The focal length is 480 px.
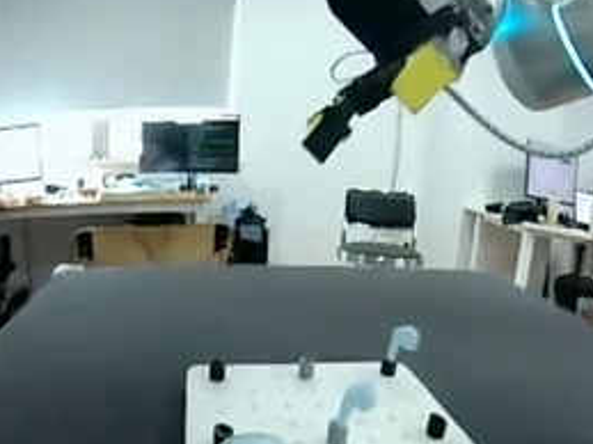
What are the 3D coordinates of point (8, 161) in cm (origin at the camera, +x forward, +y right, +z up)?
(244.3, -162.5, 45.5)

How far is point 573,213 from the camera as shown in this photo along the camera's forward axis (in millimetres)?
2770

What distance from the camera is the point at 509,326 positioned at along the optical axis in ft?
1.593

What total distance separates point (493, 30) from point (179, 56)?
2.578 metres

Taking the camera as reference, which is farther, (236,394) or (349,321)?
(349,321)

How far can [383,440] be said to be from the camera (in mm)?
241

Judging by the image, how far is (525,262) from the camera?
2.404 meters

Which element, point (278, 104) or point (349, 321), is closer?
point (349, 321)

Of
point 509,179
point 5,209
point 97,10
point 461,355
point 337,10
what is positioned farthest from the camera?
point 509,179

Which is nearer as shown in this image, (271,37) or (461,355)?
(461,355)

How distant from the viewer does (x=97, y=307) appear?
46.8 centimetres

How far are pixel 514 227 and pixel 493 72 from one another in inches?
42.51

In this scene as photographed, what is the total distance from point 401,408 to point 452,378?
8.2 centimetres

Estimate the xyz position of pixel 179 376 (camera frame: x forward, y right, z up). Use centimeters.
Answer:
(31.9, -8.2, -10.7)

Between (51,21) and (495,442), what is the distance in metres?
3.104

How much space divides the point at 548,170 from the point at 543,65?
102.52 inches

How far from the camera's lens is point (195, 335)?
40.3 centimetres

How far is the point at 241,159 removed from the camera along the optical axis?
2.826 meters

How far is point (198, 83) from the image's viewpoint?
2739 millimetres

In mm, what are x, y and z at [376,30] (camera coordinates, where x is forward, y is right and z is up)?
(354, 62, 152)

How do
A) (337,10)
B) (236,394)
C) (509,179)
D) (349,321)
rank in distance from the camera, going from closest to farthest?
(236,394) < (337,10) < (349,321) < (509,179)

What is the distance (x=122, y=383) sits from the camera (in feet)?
0.996

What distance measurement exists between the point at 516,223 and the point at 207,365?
2336 mm
